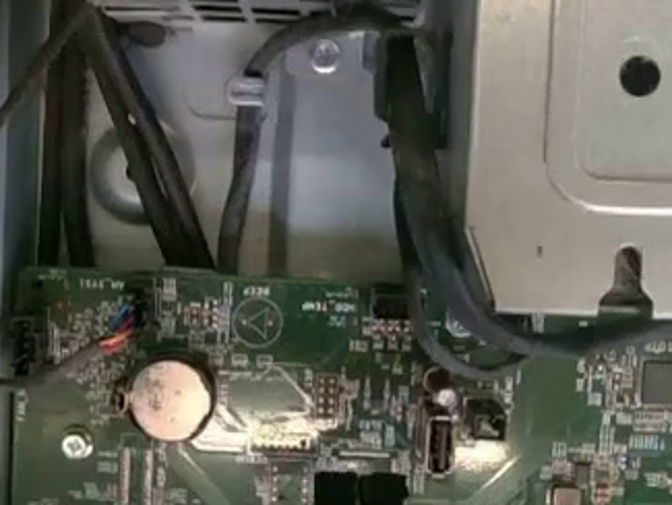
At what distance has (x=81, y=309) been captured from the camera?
0.666ft

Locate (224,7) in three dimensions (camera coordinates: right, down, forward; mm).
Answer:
(-25, -55, 180)

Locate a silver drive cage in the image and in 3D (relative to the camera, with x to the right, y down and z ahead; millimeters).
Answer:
[625, 56], at (42, -29, 119)

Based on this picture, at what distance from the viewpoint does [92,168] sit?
0.214 metres

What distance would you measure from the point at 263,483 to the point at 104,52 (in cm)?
11.4

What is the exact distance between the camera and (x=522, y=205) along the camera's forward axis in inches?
4.76

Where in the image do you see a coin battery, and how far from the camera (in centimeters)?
[166, 398], 20.1 centimeters

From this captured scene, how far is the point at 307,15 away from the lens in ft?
0.604

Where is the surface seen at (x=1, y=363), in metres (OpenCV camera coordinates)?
(-0.081, 0.027, 0.199)

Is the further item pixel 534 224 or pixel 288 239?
pixel 288 239

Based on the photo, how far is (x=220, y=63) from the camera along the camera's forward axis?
0.214 meters

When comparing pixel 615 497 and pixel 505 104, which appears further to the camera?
pixel 615 497

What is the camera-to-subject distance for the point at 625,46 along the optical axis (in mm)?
119

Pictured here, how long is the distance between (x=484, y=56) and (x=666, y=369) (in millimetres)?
124

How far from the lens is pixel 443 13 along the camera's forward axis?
132 mm

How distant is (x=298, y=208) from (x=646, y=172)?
0.111 metres

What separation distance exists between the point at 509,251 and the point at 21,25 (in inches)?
5.21

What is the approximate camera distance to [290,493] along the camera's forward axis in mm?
211
